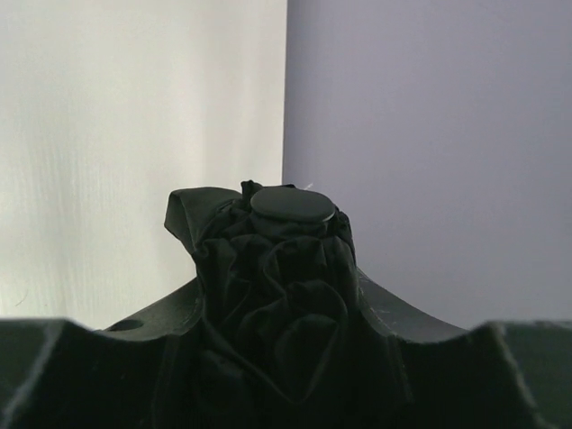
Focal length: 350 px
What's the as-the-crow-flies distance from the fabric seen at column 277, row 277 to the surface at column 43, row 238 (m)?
0.309 m
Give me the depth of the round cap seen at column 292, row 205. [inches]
4.3 in
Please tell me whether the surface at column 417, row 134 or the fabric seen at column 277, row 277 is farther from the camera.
the surface at column 417, row 134
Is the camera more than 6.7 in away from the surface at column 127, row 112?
yes
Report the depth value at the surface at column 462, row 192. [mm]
718 mm
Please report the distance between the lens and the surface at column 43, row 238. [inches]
12.3 in
